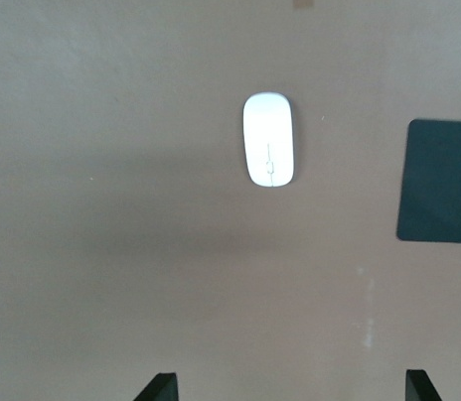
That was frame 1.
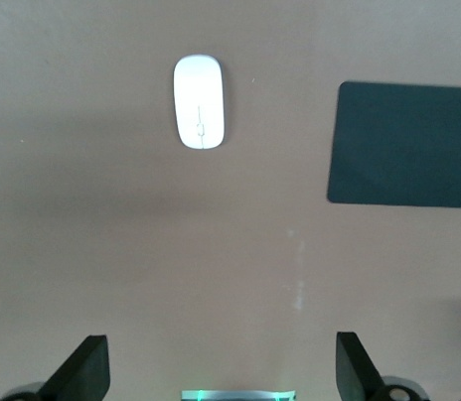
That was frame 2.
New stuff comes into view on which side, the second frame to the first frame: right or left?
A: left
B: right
A: left
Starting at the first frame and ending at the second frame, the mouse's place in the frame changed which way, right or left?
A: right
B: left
B: left
